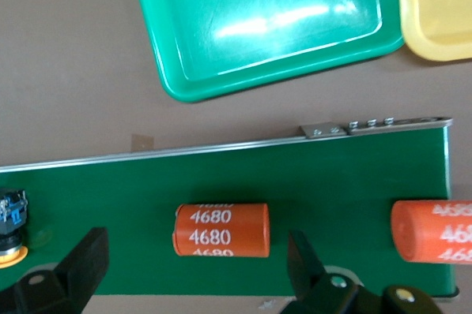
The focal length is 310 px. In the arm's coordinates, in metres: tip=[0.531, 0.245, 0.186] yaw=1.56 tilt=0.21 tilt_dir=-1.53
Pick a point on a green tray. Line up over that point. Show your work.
Green tray: at (246, 12)
Going straight down, the gripper lands at: (235, 173)
Gap right in the image ≈ 0.004 m
Gap up in the image ≈ 0.159 m
Image right, in the arm's axes = (cos(yaw), sin(yaw)) = (cos(1.56), sin(1.56)) = (0.011, 1.000)
Image up, in the arm's axes = (-sin(yaw), cos(yaw)) = (-1.000, 0.011)
Move = gap right × image right + gap up × image up = 0.004 × (0.011, 1.000) + 0.159 × (-1.000, 0.011) = (-0.159, 0.006) m
Goal = tip + move = (0.531, 0.245) + (-0.159, 0.006) = (0.372, 0.251) m
Distance to move = √((-0.159)² + 0.006²) = 0.159 m
Lined up to begin with (within 0.02 m)? 0.159 ≥ 0.02, so no
